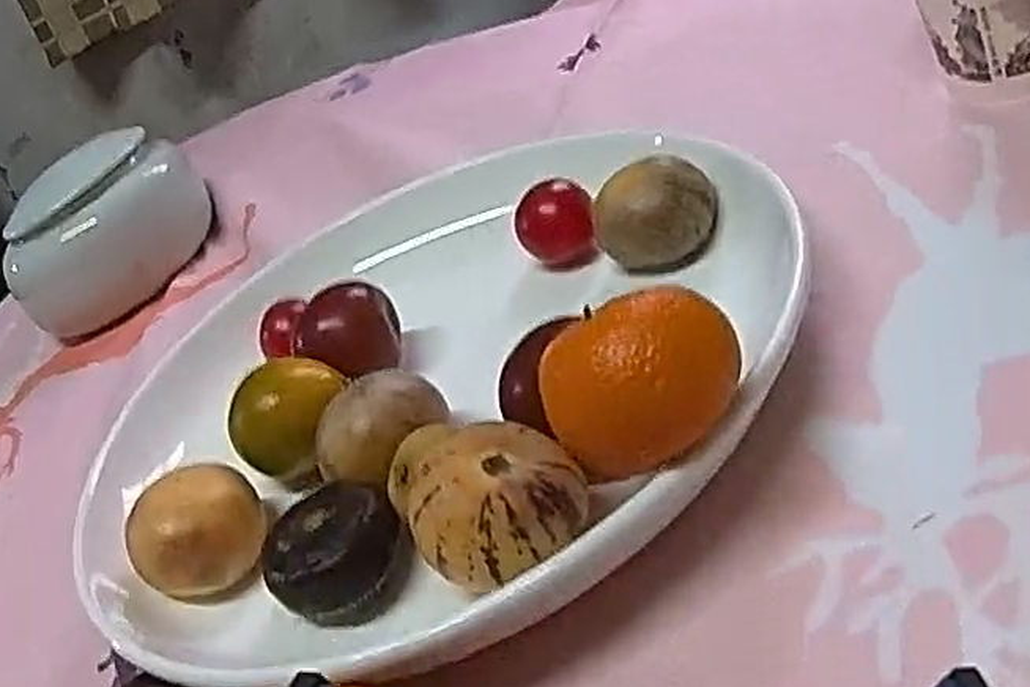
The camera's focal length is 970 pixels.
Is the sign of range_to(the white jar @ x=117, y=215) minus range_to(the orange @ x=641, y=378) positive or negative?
positive
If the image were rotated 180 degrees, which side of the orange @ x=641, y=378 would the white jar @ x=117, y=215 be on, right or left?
right
